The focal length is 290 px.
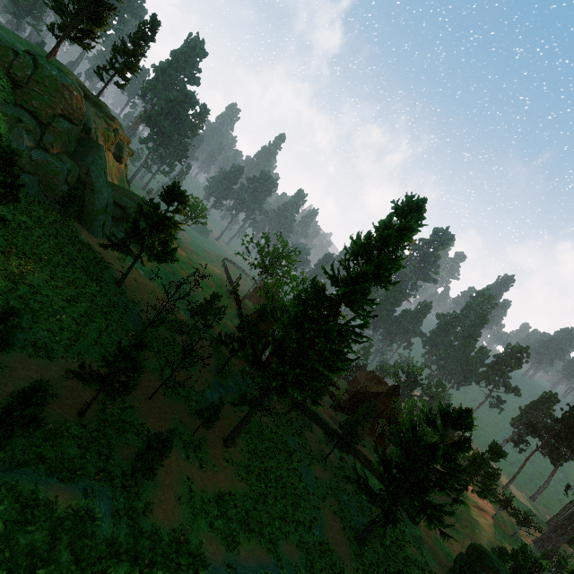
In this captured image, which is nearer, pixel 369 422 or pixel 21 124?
pixel 21 124

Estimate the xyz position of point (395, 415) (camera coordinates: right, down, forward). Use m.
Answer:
(15.97, 19.02, 42.41)

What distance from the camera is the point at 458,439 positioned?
22.2 metres

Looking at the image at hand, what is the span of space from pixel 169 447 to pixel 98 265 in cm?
1938

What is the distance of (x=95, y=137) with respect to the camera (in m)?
34.8

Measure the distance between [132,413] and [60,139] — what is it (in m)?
27.1

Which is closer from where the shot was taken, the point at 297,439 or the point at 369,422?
the point at 297,439

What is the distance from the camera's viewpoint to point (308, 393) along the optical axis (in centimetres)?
2033

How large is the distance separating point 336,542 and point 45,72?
47.2 m

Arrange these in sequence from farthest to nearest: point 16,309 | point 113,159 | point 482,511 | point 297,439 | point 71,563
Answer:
point 482,511, point 113,159, point 297,439, point 16,309, point 71,563

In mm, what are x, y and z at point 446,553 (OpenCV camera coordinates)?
(17256, 28922, 31109)

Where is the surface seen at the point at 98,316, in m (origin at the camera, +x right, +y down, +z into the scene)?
(-15.19, 2.35, 23.09)

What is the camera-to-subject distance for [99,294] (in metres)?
24.6

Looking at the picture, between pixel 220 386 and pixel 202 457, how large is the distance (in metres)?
8.18

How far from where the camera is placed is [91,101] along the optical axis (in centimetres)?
3900

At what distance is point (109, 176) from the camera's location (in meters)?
44.9

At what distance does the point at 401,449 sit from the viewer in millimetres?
21953

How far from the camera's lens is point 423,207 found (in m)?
20.4

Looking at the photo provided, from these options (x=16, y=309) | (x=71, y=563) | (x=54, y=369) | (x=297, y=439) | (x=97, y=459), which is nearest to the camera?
(x=71, y=563)

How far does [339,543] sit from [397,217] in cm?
2546

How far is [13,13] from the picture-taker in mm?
75250

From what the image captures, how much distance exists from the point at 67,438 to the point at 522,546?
39.4 meters

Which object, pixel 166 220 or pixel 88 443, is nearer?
pixel 88 443
